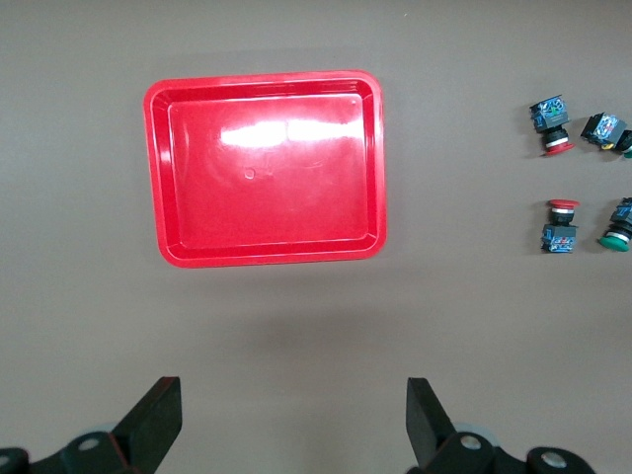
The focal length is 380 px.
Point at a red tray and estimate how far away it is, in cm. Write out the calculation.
Position in the image: (267, 168)
Edge pixels: (151, 175), (384, 163)
Size in the image = sqrt((384 - 151)**2 + (175 - 163)**2) = 233 px
Real size ~ 32.9 cm
Depth = focal length * real size / size in the image = 380 * 32.9 / 233 = 53.7 cm
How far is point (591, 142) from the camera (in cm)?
56.7
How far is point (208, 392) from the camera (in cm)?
61.3
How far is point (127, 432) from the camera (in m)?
0.114
